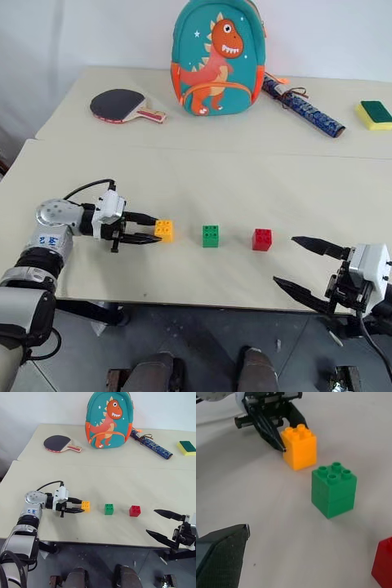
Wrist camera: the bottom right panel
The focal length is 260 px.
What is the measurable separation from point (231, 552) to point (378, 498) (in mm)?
218

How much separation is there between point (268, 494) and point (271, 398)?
149mm

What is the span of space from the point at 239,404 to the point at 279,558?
0.249 m

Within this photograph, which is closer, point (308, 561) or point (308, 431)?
point (308, 561)

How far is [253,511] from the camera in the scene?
26.6cm

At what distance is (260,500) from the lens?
0.918ft

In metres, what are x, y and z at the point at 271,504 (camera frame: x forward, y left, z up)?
(0.274, 0.022, -0.015)

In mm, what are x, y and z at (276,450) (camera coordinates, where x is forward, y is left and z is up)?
(366, 23, 53)

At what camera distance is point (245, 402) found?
366mm

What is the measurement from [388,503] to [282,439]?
0.153 meters

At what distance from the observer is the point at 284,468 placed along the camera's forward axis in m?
0.329

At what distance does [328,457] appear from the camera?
347mm

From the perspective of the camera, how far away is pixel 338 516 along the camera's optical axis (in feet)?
0.835

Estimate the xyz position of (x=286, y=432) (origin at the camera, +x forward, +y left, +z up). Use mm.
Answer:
(323, 8, 68)

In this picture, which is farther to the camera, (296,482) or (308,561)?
(296,482)

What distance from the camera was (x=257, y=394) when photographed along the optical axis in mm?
352

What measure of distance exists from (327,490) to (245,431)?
0.226m

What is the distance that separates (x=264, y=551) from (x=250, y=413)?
0.213 m

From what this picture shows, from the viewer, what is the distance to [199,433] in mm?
413

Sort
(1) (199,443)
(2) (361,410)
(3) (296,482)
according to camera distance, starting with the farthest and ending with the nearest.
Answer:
(2) (361,410) > (1) (199,443) > (3) (296,482)

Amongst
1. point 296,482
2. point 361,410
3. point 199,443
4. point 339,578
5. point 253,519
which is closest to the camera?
point 339,578

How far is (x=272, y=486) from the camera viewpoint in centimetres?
30.0
